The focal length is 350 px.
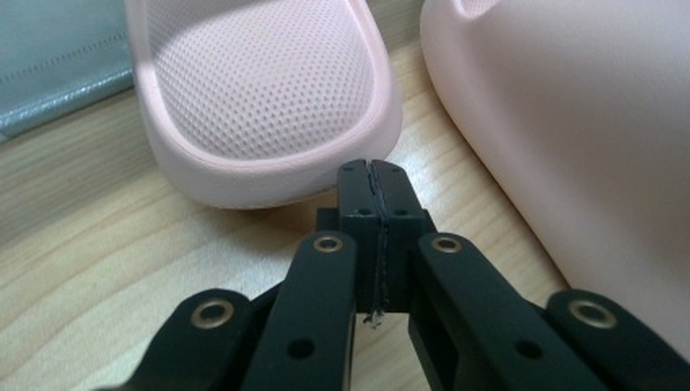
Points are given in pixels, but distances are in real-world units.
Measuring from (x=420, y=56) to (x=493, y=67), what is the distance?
0.055 meters

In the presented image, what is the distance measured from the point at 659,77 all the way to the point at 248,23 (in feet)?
0.382

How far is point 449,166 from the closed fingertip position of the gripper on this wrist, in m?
0.056

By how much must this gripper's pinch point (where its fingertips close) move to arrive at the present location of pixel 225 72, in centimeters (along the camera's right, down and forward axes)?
(-4.1, -3.3, 0.0)

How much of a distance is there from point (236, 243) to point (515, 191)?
0.345ft

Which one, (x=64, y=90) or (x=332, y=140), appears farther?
(x=64, y=90)

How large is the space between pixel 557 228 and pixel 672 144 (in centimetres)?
4.4

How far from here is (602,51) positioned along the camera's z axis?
0.315 ft

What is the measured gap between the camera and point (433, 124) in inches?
6.14

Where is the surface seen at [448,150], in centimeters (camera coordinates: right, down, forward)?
(4.4, -1.9, 15.1)

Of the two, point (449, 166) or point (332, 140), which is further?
point (449, 166)

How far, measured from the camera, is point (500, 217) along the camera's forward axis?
140 millimetres

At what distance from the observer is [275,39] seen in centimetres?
11.4

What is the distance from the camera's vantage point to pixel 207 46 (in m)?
0.112

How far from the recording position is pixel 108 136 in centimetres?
14.3

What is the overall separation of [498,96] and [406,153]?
0.136ft

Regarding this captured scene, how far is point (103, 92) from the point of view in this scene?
14.8 cm

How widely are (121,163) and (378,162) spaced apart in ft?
0.339

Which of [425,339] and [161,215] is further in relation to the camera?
[161,215]

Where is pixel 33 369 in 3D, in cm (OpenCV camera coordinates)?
(-9.6, 5.4, 10.9)

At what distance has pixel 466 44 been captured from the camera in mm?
132

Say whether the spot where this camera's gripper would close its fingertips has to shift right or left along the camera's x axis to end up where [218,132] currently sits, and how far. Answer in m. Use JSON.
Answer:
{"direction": "left", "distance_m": 0.041}

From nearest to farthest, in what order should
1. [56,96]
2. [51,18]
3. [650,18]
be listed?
[650,18] < [56,96] < [51,18]

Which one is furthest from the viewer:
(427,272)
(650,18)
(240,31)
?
(240,31)

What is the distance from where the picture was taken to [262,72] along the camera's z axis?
0.355ft

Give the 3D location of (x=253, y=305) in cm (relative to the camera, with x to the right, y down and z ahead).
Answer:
(-1.7, 2.1, 6.6)

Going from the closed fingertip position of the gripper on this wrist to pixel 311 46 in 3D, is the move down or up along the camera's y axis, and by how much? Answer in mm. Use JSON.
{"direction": "up", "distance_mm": 44}
